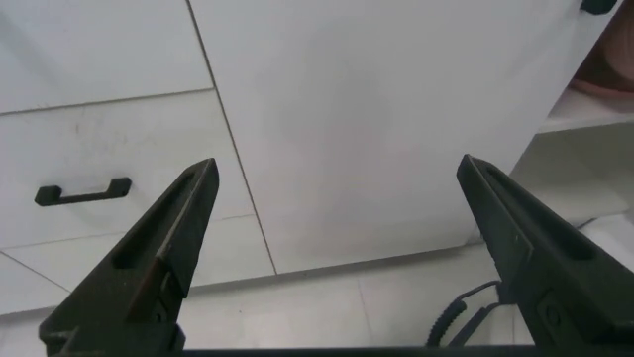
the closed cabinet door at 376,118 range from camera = 13.0 inches
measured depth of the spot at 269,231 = 19.0 inches
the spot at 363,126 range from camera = 13.3 inches
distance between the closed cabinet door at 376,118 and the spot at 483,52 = 4.4 inches
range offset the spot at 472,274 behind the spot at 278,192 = 10.8 inches
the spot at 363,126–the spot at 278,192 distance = 5.5 inches
